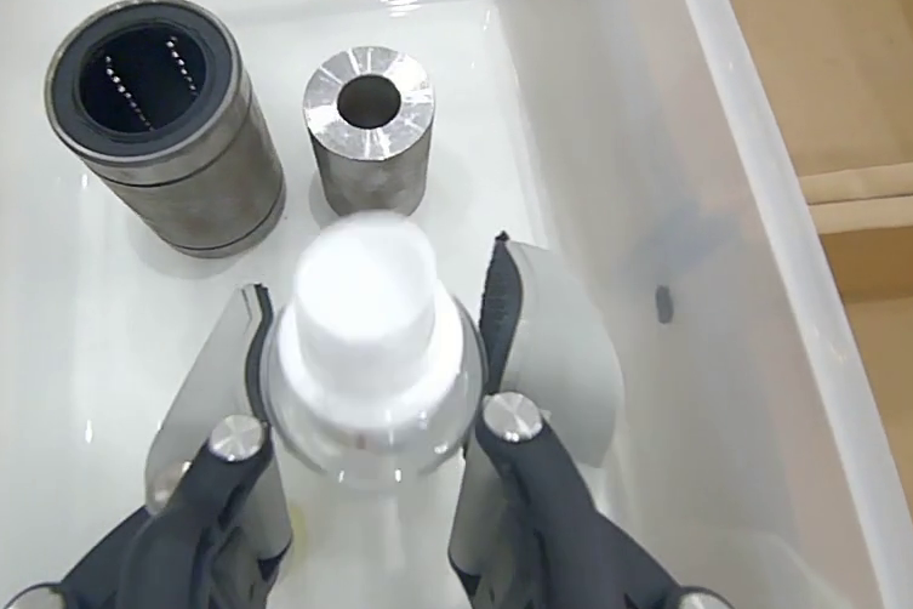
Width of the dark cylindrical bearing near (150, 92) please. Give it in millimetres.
46 mm

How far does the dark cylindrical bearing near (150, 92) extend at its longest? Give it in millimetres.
78 mm

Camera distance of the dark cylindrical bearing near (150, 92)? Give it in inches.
6.9 in

